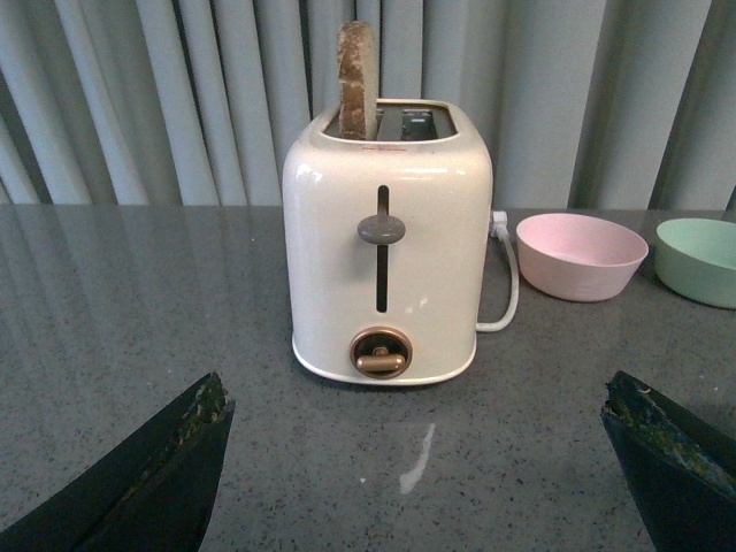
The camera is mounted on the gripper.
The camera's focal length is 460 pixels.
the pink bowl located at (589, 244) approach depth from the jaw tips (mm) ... 354
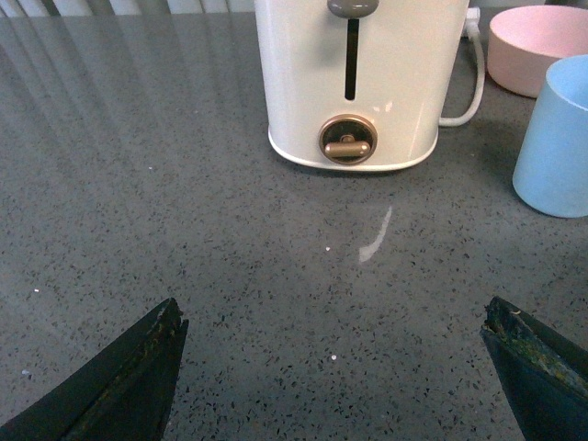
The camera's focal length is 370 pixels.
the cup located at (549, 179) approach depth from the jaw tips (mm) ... 138
